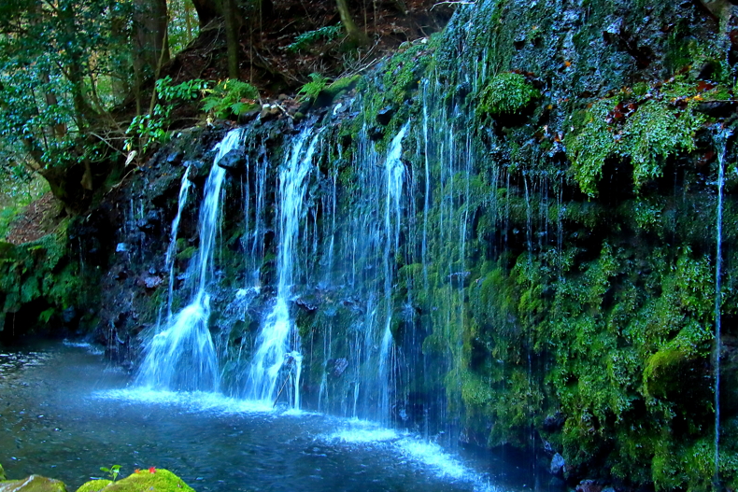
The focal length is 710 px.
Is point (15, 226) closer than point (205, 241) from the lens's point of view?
No

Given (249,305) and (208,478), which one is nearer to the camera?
(208,478)

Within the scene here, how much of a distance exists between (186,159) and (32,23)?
5261 millimetres

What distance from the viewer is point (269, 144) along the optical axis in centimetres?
1170

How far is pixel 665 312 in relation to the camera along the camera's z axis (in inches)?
237

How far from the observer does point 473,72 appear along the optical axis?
8553 mm

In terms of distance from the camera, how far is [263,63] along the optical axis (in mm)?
15859

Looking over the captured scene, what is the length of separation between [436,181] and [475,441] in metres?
3.17

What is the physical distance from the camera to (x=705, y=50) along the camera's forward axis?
6.52 m

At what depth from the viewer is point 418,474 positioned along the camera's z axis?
719 centimetres

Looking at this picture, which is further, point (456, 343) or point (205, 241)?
point (205, 241)

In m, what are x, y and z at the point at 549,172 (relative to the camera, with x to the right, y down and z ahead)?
(1.77, -0.72, 6.93)

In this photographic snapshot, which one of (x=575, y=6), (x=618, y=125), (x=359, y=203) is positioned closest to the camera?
(x=618, y=125)

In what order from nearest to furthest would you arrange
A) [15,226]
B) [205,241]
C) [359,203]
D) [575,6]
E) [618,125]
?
[618,125]
[575,6]
[359,203]
[205,241]
[15,226]

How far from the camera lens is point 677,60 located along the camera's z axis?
22.2 feet

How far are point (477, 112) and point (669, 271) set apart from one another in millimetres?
2783

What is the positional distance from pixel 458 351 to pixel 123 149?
9716mm

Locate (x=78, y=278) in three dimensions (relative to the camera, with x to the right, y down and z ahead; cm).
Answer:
(-597, 67, 1505)

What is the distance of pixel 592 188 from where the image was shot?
640cm

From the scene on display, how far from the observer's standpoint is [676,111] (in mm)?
6085

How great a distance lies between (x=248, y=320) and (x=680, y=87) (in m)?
7.01

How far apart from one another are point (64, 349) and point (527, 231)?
1006cm

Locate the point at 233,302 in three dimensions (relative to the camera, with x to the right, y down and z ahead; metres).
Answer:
(-2.12, 0.88, 11.30)
